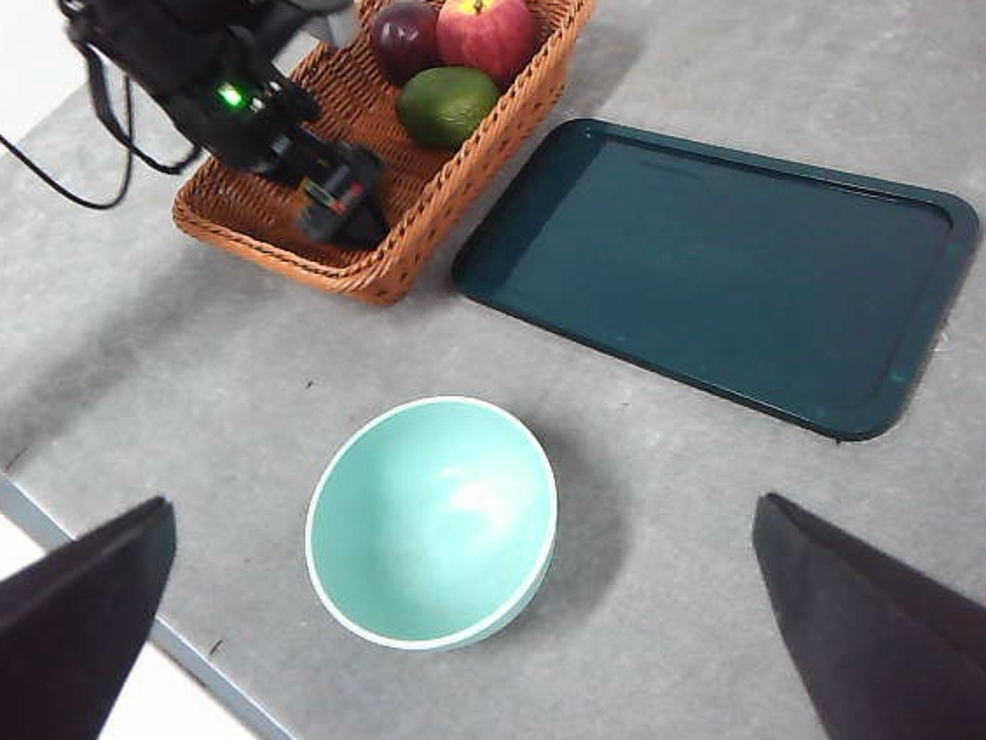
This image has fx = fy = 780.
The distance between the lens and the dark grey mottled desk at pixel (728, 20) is 58 centimeters.
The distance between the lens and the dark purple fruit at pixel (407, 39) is 56 centimeters.
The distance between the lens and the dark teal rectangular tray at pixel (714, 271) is 45 centimeters.
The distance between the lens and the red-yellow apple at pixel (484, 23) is 53 centimeters.
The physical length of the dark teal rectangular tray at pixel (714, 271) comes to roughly 27 centimeters.
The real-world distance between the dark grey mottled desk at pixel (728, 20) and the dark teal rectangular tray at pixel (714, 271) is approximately 24 centimeters.
